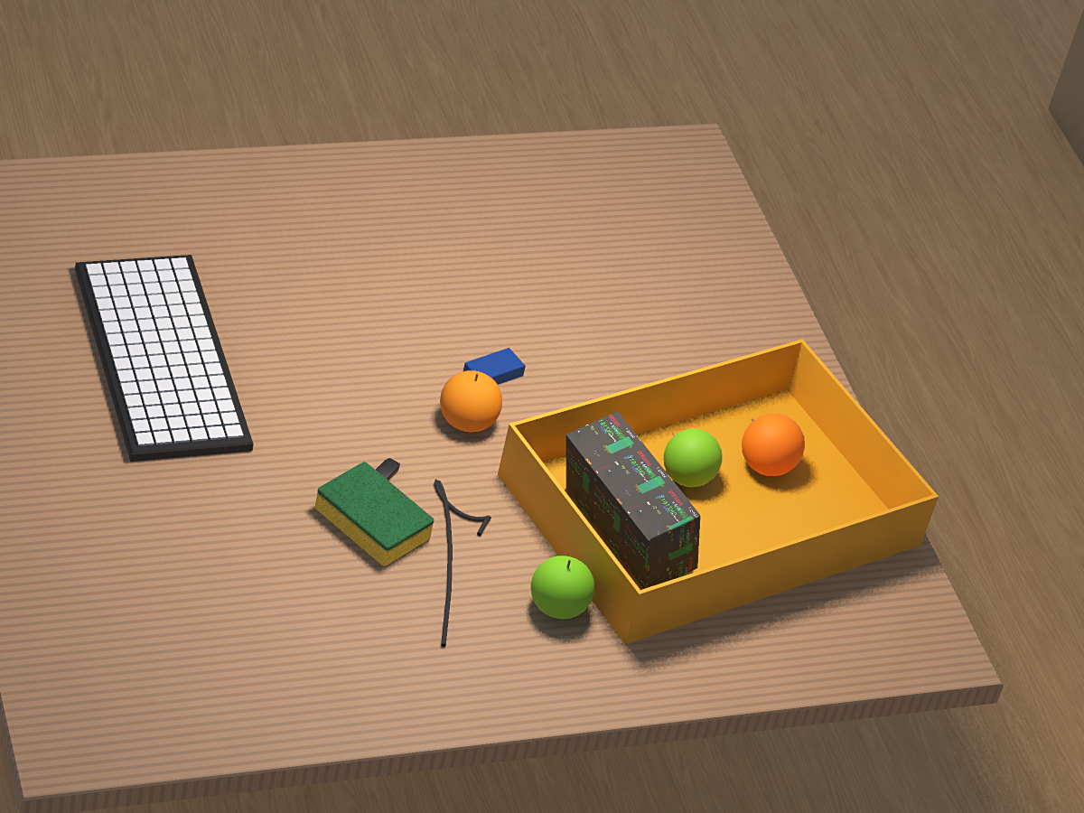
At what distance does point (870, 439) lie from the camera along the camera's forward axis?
3390 millimetres

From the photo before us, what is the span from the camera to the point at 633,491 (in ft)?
10.54

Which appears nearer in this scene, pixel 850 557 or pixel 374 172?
pixel 850 557

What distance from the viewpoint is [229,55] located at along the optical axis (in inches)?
188.63

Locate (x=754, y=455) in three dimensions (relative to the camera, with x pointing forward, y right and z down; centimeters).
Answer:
(336.1, 22.8, 5.3)

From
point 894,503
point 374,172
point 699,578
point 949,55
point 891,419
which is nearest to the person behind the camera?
point 699,578

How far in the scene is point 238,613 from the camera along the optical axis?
3.12m

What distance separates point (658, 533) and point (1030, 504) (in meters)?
1.31

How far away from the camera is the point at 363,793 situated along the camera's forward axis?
3787mm

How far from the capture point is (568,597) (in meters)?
3.15

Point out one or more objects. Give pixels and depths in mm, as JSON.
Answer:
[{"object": "keyboard", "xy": [163, 358], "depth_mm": 3348}, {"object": "box", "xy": [632, 500], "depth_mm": 3206}]

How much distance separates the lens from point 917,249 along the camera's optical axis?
473.6 cm

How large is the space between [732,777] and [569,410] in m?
0.78

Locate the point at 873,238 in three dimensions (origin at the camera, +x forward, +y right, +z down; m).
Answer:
(4.739, 0.501, -0.254)

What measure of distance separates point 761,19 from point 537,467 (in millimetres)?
2010

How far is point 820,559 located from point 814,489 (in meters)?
0.14

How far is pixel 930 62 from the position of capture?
5096 mm
